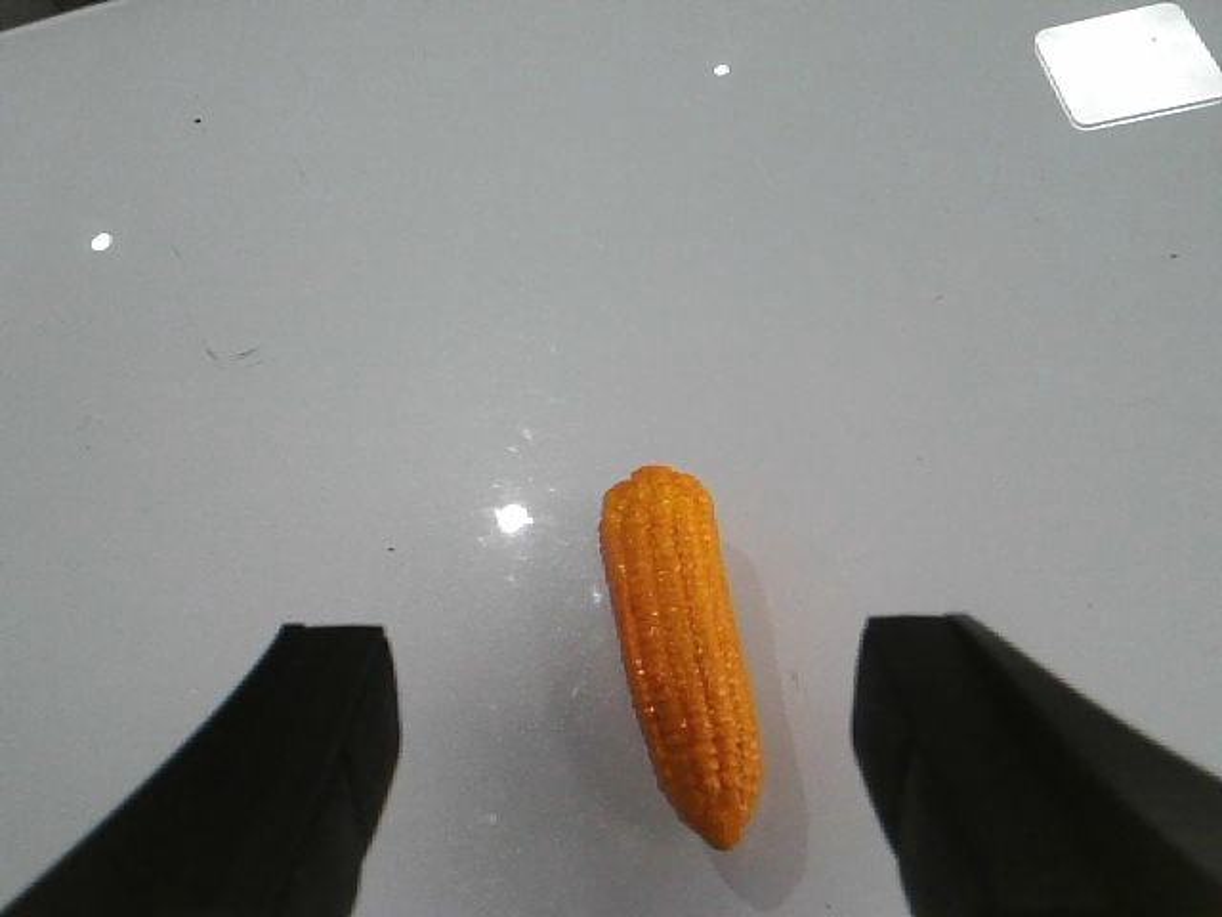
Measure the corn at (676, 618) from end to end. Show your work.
Actual size ≈ 13.5 cm
Edges: (644, 469), (725, 848)
Apparent size = √((725 - 644)² + (848 - 469)²) = 388 px
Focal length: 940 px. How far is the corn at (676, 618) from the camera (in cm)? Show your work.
Depth = focal length × actual size / apparent size = 940 × 13.5 / 388 = 32.7 cm
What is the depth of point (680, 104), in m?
0.534
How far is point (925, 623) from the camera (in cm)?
10.7
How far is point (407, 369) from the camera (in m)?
0.472
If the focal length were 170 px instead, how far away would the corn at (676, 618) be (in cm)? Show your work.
Depth = focal length × actual size / apparent size = 170 × 13.5 / 388 = 5.9 cm
